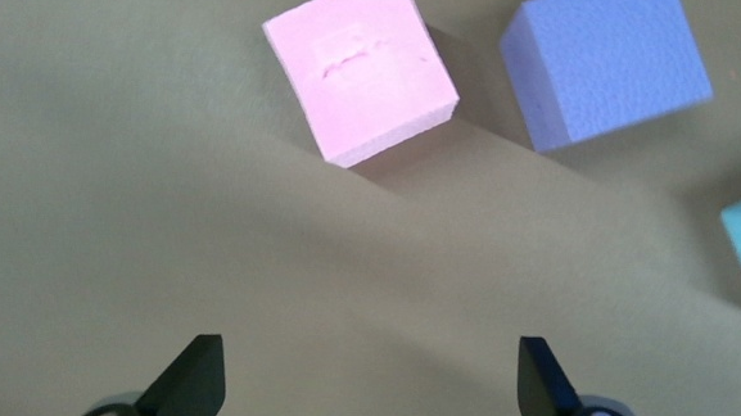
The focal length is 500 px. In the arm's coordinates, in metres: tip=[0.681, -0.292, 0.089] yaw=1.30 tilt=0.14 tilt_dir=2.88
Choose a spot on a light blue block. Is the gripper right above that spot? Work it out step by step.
Light blue block: at (601, 58)
Spot straight below the gripper: (383, 305)
Gap right in the image ≈ 0.091 m
Gap up in the image ≈ 0.109 m
Image right, in the arm's axes = (cos(yaw), sin(yaw)) = (cos(1.30), sin(1.30)) = (0.267, 0.964)
Image up, in the arm's axes = (-sin(yaw), cos(yaw)) = (-0.964, 0.267)
Move = gap right * image right + gap up * image up = 0.091 * (0.267, 0.964) + 0.109 * (-0.964, 0.267) = (-0.081, 0.117) m
Goal = tip + move = (0.681, -0.292) + (-0.081, 0.117) = (0.600, -0.175) m
Distance to move = sqrt((-0.081)^2 + 0.117^2) = 0.142 m
Lined up (within 0.02 m)? 0.142 >= 0.02, so no
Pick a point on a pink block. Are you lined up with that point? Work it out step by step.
Pink block: at (356, 52)
Spot straight below the gripper: (383, 305)
Gap right in the image ≈ -0.007 m
Gap up in the image ≈ 0.114 m
Image right, in the arm's axes = (cos(yaw), sin(yaw)) = (cos(1.30), sin(1.30)) = (0.267, 0.964)
Image up, in the arm's axes = (-sin(yaw), cos(yaw)) = (-0.964, 0.267)
Move = gap right * image right + gap up * image up = -0.007 * (0.267, 0.964) + 0.114 * (-0.964, 0.267) = (-0.112, 0.024) m
Goal = tip + move = (0.681, -0.292) + (-0.112, 0.024) = (0.569, -0.268) m
Distance to move = sqrt((-0.112)^2 + 0.024^2) = 0.115 m
Lined up (within 0.02 m)? 0.115 >= 0.02, so no
